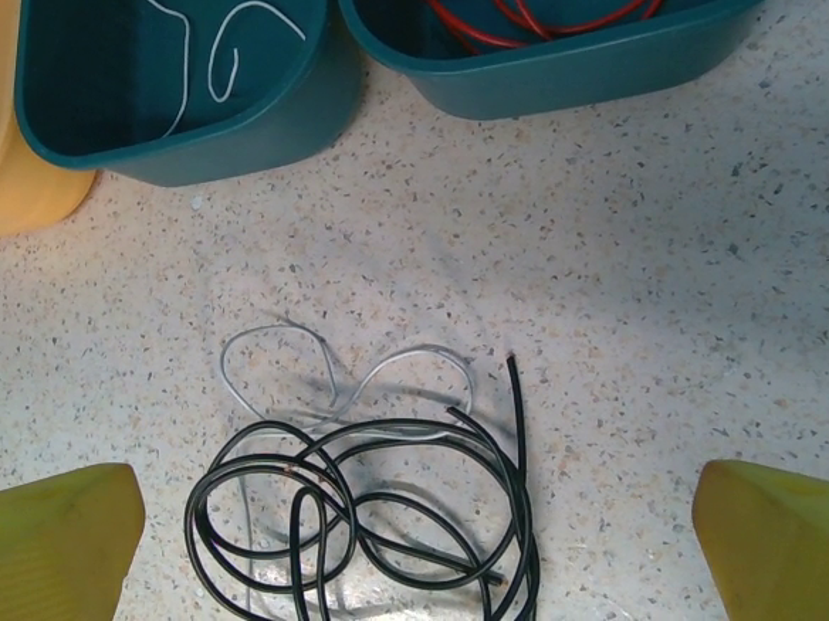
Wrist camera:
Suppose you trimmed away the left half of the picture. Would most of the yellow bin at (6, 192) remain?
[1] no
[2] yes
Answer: [1]
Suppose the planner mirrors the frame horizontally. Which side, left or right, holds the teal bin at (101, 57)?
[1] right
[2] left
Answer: [1]
